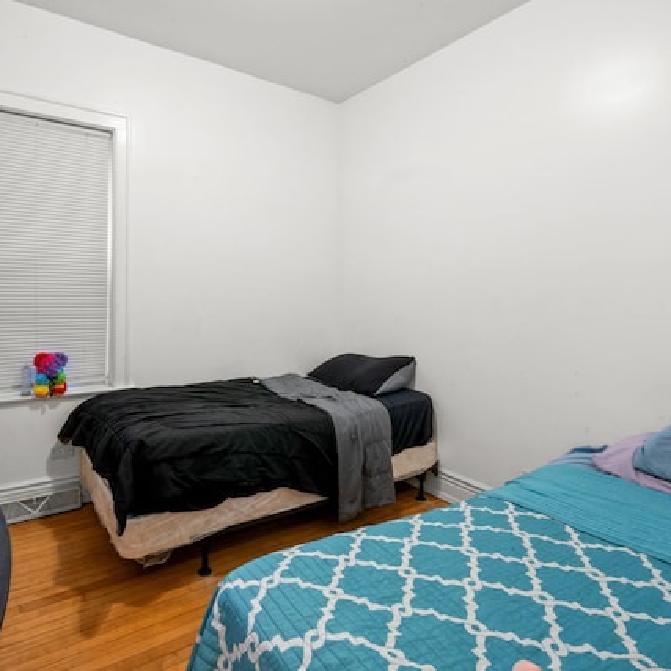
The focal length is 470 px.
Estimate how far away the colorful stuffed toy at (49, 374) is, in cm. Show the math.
Edges: (49, 351), (49, 396)
Actual span ≈ 26.4 cm
Apparent span = 396 - 351 = 45 px
Depth = focal length · actual span / apparent span = 470 · 26.4 / 45 = 275.7 cm
